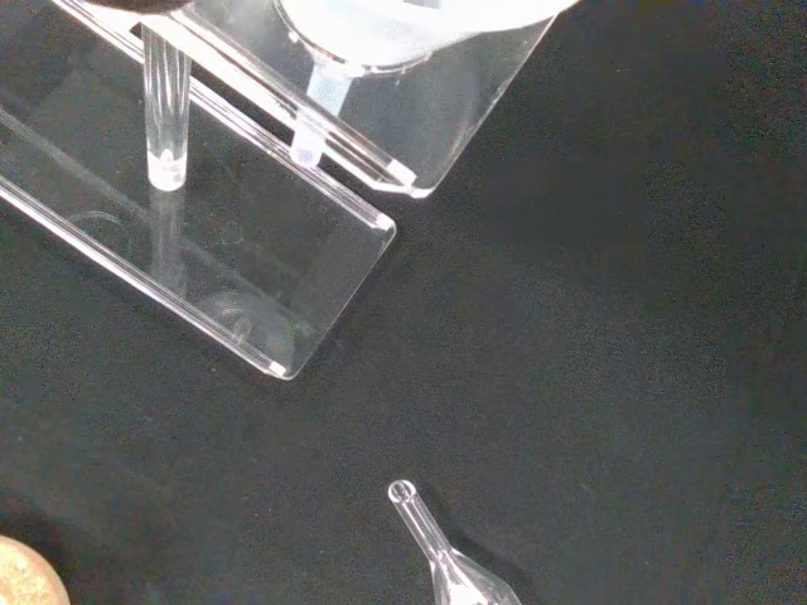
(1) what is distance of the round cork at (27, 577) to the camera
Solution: 27.5cm.
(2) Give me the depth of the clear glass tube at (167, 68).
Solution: 26.6cm.
